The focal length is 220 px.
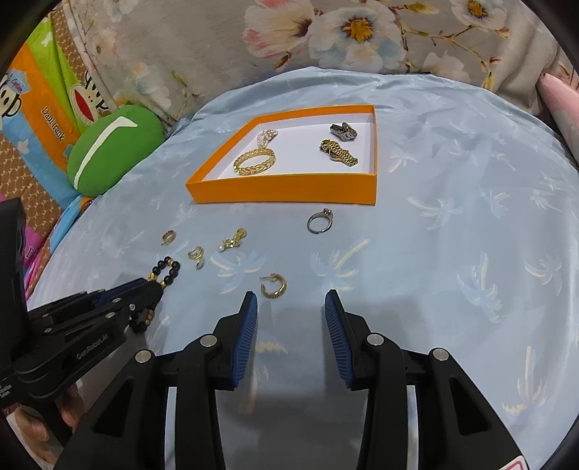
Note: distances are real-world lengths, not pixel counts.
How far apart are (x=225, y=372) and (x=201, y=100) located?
674 mm

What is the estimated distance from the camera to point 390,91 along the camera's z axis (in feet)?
1.057

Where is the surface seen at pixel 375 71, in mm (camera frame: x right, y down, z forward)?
(197, -403, 383)

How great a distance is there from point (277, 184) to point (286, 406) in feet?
0.569

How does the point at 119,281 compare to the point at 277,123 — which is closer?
the point at 119,281

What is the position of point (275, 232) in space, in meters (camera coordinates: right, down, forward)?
(-0.013, -0.009, 0.188)

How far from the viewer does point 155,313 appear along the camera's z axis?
15.8 cm

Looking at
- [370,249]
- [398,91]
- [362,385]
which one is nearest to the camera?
[362,385]

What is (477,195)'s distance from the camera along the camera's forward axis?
15.8 cm

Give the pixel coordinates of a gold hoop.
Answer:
(274, 286)

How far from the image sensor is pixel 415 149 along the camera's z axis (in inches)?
8.77

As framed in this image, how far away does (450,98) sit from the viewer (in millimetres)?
267

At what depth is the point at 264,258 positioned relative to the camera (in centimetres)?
17.2

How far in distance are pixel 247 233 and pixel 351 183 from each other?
99 mm

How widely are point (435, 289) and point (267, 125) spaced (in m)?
0.362

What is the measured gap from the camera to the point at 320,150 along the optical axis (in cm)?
26.9

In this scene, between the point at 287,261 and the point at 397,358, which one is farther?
the point at 287,261

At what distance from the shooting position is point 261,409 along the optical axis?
9.8cm
